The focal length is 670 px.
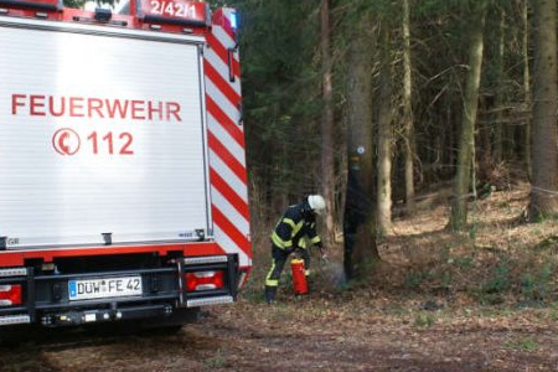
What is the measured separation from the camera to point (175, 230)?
6314mm

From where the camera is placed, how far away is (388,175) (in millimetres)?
15190

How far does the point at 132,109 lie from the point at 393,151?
12.4 metres

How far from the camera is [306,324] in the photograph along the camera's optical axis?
7.56 m

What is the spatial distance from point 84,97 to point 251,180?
36.7 ft

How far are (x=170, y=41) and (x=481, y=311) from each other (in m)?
4.49

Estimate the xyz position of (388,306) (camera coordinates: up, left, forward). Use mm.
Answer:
(-1493, -1359, 8403)

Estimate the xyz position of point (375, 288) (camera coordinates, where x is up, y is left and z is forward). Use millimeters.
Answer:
(-1400, -1319, 9298)

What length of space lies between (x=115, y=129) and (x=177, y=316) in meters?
2.20

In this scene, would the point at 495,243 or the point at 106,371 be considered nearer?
the point at 106,371

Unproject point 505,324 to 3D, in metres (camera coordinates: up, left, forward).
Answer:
(-1.34, -2.20, 6.61)

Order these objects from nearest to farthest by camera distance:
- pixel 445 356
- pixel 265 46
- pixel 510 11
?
pixel 445 356
pixel 510 11
pixel 265 46

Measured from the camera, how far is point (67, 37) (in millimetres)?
5995

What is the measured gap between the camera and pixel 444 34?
12.4m

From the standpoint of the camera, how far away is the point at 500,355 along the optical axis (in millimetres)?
5123

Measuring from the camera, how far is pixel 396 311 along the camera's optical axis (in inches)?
315

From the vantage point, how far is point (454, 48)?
13.7 m

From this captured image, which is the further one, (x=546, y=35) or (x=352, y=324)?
(x=546, y=35)

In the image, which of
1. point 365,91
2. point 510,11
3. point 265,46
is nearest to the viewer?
point 365,91

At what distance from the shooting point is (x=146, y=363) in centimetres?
595

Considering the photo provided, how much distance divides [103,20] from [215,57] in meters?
1.16

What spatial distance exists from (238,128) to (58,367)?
2786 millimetres

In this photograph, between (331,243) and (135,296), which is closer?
(135,296)
